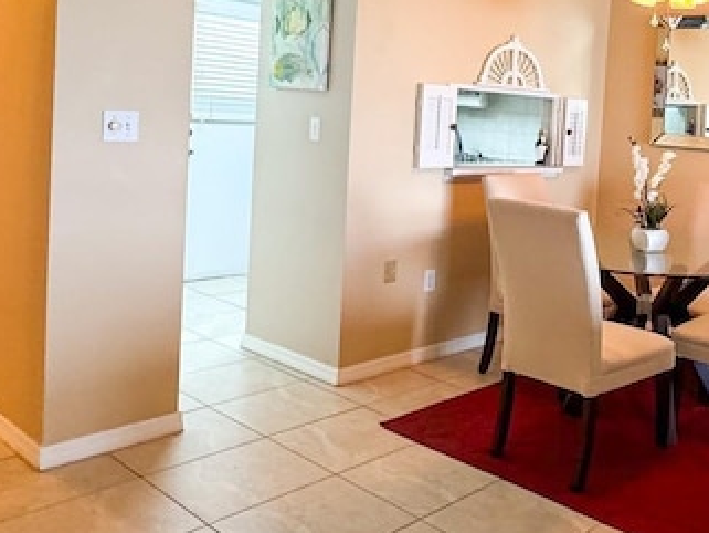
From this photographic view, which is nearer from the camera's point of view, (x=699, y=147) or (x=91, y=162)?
(x=91, y=162)

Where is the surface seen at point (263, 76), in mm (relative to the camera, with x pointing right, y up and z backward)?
(-454, 956, -4050)

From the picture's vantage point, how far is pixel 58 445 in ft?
9.70

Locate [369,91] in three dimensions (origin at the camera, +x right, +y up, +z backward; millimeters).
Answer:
(71, 796, -3667)

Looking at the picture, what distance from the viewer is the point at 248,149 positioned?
6.08m

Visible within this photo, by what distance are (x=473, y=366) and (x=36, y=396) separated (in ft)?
7.08

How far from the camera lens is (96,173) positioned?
2838 millimetres

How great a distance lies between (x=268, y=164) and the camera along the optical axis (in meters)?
4.07

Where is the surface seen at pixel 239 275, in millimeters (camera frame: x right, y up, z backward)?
(-845, -50, -6142)

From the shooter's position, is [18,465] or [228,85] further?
[228,85]

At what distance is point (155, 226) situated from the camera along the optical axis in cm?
304

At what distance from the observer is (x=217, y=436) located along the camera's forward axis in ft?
10.7

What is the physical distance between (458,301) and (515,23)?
60.4 inches

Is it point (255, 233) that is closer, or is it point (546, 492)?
point (546, 492)

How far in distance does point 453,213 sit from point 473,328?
703 mm

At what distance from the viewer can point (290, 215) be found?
13.1 feet

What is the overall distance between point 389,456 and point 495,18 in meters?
2.34

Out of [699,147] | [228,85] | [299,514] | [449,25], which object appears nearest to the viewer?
[299,514]

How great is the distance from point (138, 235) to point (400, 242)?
141cm

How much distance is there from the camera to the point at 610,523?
2739 mm

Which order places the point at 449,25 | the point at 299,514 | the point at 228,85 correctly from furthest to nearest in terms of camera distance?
1. the point at 228,85
2. the point at 449,25
3. the point at 299,514

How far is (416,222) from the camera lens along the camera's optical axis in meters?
4.04

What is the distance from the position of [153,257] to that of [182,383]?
35.2 inches
